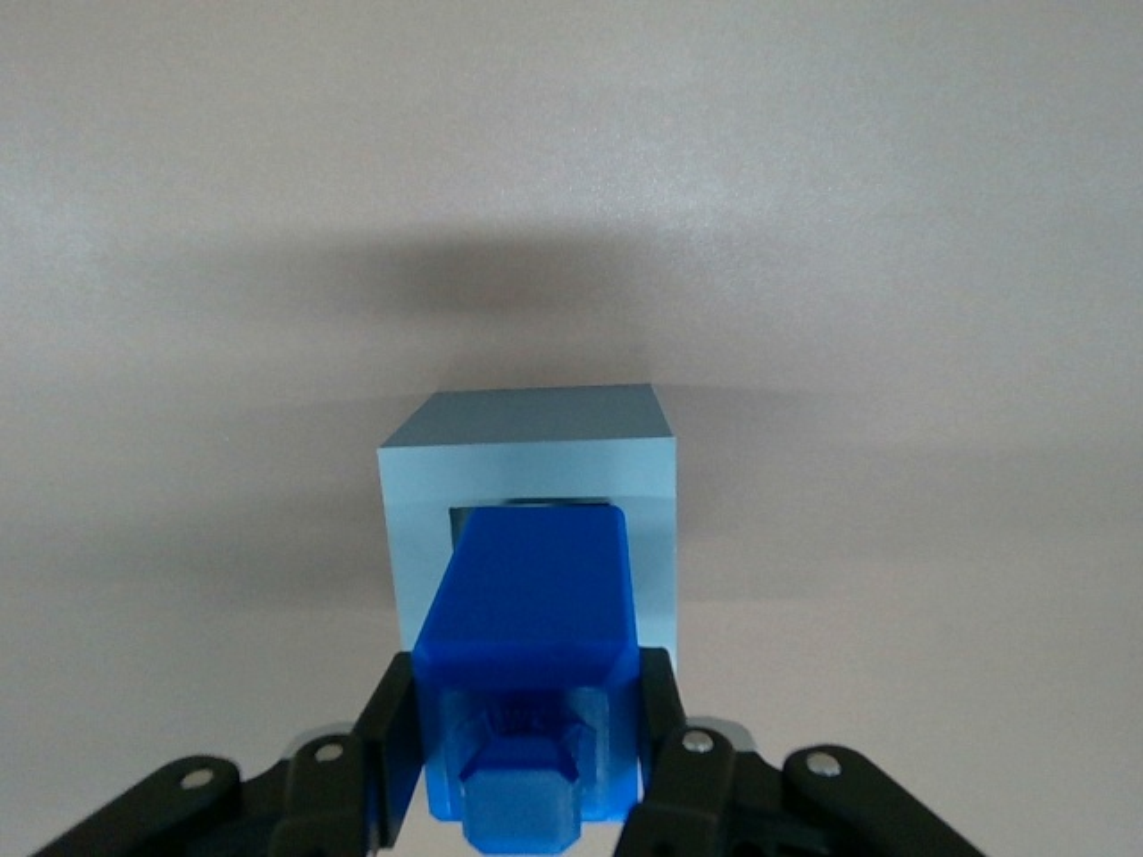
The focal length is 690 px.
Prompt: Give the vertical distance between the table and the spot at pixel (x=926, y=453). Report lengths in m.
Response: ~0.000 meters

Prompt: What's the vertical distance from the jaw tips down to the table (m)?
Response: ~0.142 meters

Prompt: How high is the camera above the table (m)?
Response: ~0.277 meters

